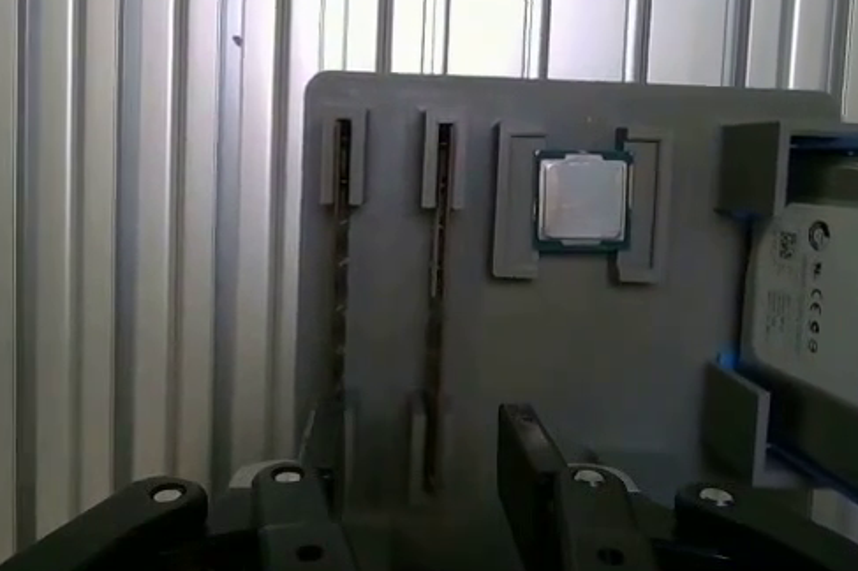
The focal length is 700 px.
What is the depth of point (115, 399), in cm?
27.7
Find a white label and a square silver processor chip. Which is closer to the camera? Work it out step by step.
White label: pixel (841, 300), depth: about 21.3 cm
Square silver processor chip: pixel (584, 185), depth: about 25.5 cm
Depths: 21.3 < 25.5
Closer: white label
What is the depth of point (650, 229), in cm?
25.9
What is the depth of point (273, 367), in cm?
27.7
